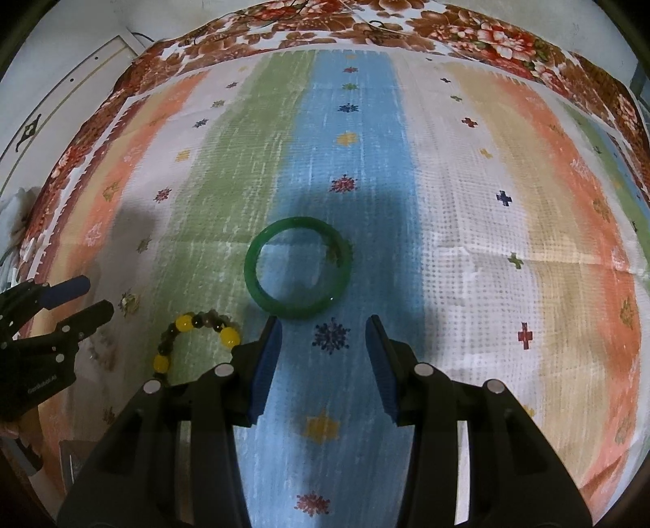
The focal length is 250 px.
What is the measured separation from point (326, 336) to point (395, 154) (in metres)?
0.16

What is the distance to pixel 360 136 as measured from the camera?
21.8 centimetres

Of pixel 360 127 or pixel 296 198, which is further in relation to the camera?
pixel 360 127

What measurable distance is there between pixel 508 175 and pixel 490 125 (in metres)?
0.09

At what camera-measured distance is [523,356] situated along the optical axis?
125 mm

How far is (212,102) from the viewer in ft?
0.95

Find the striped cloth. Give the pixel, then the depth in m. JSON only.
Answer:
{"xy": [466, 227], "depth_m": 0.168}

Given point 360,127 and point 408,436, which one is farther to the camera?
point 360,127

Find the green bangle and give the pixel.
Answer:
[297, 269]

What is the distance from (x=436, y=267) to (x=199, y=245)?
0.18 meters

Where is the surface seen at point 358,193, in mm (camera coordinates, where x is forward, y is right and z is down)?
(191, 27, -55)

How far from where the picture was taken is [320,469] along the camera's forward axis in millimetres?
114

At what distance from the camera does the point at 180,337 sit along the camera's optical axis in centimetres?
15.9

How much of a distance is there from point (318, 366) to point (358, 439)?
54 mm

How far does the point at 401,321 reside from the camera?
0.15 m

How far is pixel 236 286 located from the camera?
172 mm

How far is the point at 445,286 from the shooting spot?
0.15m

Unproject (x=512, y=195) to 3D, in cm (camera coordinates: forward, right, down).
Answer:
(17.6, 17.2, -6.2)

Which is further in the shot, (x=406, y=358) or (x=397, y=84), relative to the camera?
(x=397, y=84)
